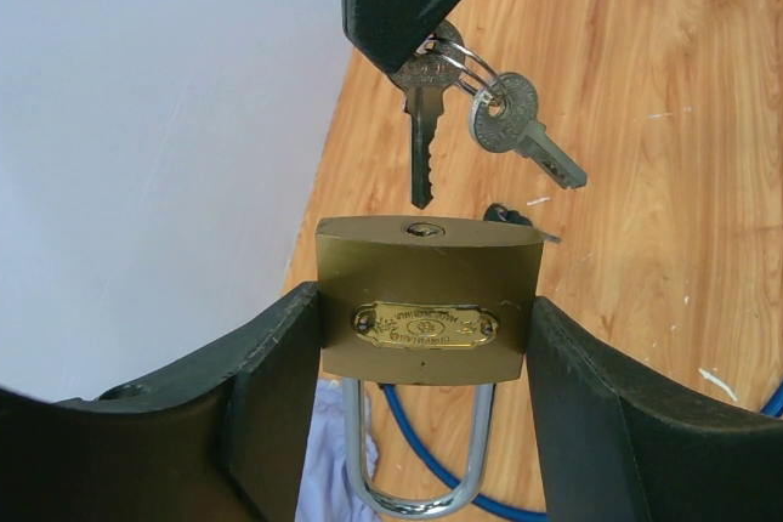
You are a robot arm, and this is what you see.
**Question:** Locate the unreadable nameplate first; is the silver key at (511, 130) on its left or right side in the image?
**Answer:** right

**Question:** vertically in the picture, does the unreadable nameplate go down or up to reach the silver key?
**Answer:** up

